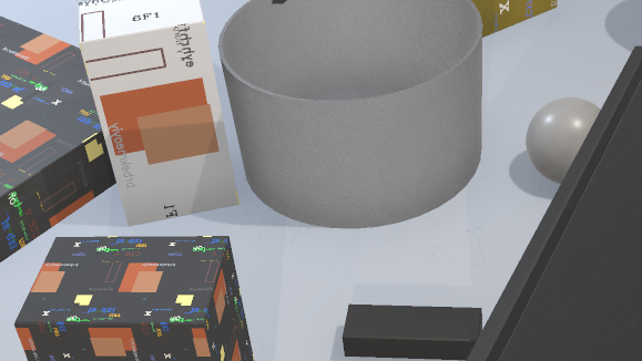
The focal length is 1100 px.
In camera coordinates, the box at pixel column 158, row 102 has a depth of 80 cm.
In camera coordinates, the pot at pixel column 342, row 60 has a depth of 96 cm.
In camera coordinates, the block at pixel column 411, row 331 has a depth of 71 cm.
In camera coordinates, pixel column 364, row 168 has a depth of 79 cm.
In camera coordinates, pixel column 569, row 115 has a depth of 80 cm.
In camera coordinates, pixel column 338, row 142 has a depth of 78 cm.
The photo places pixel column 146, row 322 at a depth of 54 cm.
